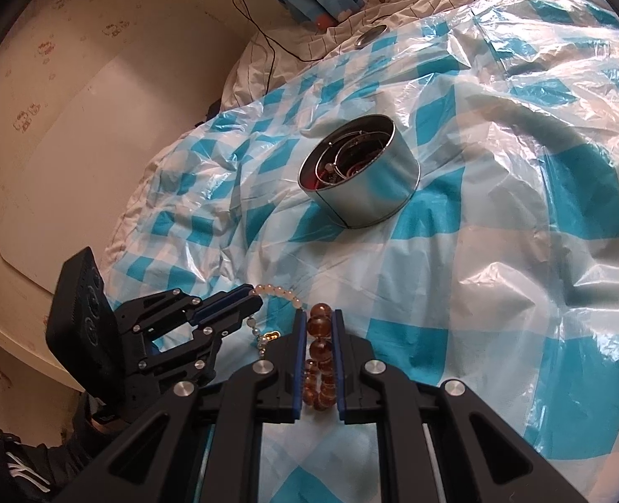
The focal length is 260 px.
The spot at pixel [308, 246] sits 23.2 centimeters from the camera.
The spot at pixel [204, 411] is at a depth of 6.2 centimeters.
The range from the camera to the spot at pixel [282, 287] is 23.2 centimeters.
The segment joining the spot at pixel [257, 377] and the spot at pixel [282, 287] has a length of 16.0 centimeters.
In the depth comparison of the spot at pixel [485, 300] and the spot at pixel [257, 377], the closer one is the spot at pixel [257, 377].
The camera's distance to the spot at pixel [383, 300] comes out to 15.6 centimeters.
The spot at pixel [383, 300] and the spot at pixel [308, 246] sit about 9.6 centimeters from each other.
